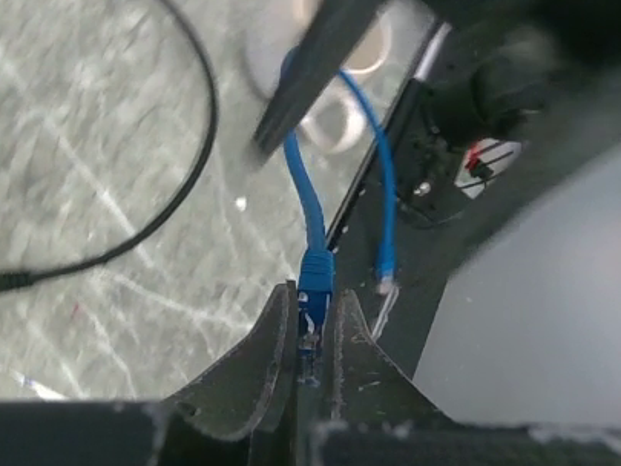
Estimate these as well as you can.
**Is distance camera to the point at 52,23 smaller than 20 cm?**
No

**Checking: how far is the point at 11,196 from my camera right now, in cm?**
37.2

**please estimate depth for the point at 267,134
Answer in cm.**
16.6

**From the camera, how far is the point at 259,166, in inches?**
18.2

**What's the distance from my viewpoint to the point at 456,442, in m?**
0.032

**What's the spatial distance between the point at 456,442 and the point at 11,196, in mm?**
390

